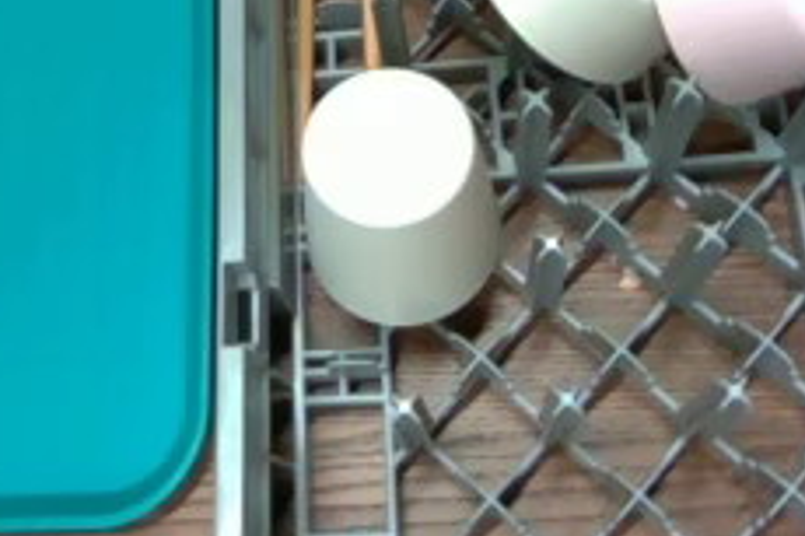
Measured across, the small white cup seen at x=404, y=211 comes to 6.2 centimetres.
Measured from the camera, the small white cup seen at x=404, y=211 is 36.1 centimetres away.
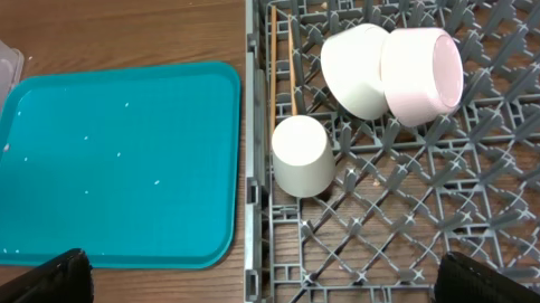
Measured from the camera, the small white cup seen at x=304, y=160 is 36.1 centimetres away.
